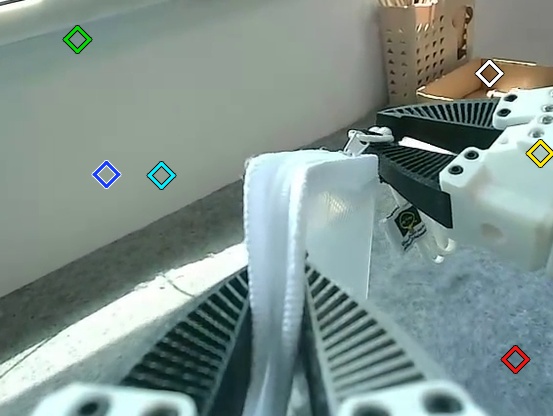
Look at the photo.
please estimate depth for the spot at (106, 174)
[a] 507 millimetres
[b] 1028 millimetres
a
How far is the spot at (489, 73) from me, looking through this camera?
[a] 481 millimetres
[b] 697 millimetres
b
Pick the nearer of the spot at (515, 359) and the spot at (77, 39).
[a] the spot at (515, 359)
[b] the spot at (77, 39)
a
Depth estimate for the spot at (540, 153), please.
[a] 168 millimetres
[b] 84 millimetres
a
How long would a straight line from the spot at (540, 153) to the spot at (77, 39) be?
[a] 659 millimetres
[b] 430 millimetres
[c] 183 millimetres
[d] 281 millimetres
b
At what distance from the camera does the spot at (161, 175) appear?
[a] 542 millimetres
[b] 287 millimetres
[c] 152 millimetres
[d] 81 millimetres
a
